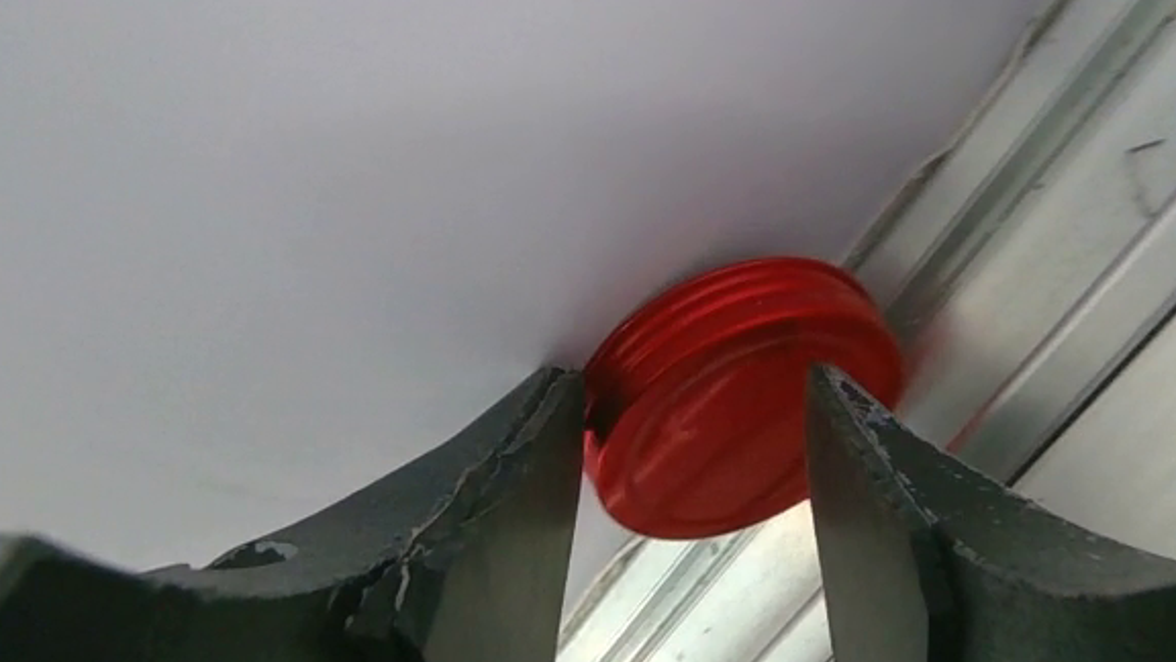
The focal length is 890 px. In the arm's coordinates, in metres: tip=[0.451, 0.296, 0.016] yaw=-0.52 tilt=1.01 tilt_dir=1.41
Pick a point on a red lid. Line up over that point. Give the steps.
Red lid: pixel (697, 370)
Going straight down, the gripper lands at: (691, 387)
Error right in the picture ≈ 0.006 m
Error up in the picture ≈ 0.003 m
Picture right, in the arm's axes = (cos(yaw), sin(yaw)) = (cos(-0.52), sin(-0.52)) = (0.868, -0.497)
Picture up, in the arm's axes = (-sin(yaw), cos(yaw)) = (0.497, 0.868)
Move = error right * picture right + error up * picture up = 0.006 * (0.868, -0.497) + 0.003 * (0.497, 0.868) = (0.007, 0.000) m
New position = tip + move = (0.451, 0.296) + (0.007, 0.000) = (0.458, 0.296) m
Length of the move = sqrt(0.007^2 + 0.000^2) = 0.007 m
Already lined up (within 0.02 m)? 0.007 < 0.02, so yes
